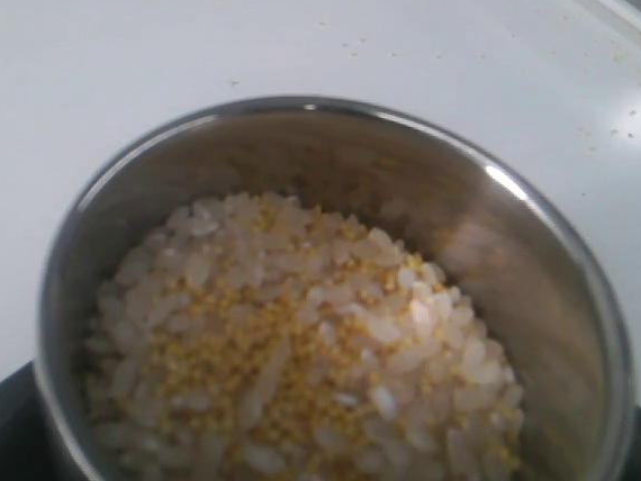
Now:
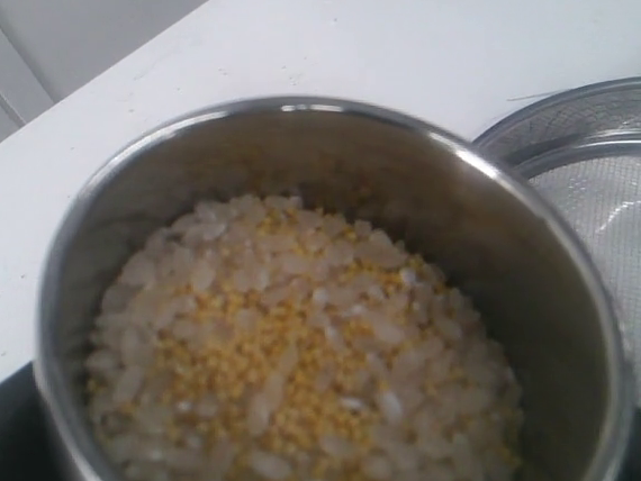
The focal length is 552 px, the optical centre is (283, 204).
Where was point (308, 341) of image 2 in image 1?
moved
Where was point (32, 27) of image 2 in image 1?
out of view
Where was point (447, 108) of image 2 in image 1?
out of view
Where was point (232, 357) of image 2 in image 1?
moved
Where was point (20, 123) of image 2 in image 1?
out of view
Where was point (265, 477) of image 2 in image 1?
on the gripper
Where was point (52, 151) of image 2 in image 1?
out of view
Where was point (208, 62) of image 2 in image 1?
out of view
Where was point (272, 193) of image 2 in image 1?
moved
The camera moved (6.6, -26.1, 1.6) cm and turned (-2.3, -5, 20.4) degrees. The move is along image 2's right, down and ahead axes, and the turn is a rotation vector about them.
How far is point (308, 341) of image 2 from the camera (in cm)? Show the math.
Match in image 1: it moved, so can't triangulate
Depth ≈ 9.2 cm
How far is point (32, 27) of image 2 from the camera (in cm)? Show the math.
Match in image 1: out of view, so can't triangulate
Depth ≈ 80.1 cm
